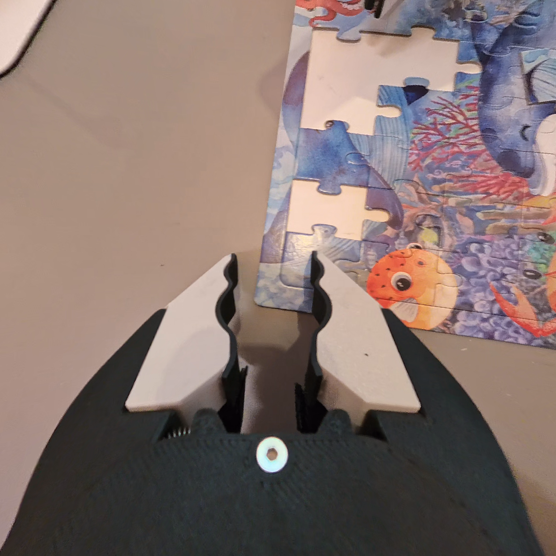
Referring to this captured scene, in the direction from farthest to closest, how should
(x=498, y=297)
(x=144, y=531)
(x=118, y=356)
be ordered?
(x=498, y=297) > (x=118, y=356) > (x=144, y=531)

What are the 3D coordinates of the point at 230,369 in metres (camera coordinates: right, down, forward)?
(-0.013, 0.026, 0.070)

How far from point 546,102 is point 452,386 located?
0.206m

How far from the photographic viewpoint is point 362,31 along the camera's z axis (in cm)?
16.7

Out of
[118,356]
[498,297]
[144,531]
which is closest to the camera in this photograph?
[144,531]

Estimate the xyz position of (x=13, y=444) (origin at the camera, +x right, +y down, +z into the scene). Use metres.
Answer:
(-0.164, 0.103, 0.150)

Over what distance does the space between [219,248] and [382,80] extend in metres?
0.152

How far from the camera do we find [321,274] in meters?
0.113

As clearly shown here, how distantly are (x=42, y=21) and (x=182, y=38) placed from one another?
0.099 meters

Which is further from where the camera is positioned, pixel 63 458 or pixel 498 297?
pixel 498 297

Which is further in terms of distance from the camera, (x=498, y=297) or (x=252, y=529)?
(x=498, y=297)

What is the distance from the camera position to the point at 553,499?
0.141 meters

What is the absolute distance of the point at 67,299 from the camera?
0.157m

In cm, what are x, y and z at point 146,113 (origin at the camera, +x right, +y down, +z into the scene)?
(-8.7, -10.9, 16.5)

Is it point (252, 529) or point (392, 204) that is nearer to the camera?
point (252, 529)

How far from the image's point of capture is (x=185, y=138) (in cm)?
16.4

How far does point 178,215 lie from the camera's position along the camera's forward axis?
16.0 cm

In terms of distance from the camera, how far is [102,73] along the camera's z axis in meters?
0.168

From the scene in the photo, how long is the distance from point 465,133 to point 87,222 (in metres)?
0.248

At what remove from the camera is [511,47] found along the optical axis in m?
0.164

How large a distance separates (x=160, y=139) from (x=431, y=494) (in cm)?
20.5

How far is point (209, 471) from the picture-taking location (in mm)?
46

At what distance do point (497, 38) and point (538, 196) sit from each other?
106 millimetres
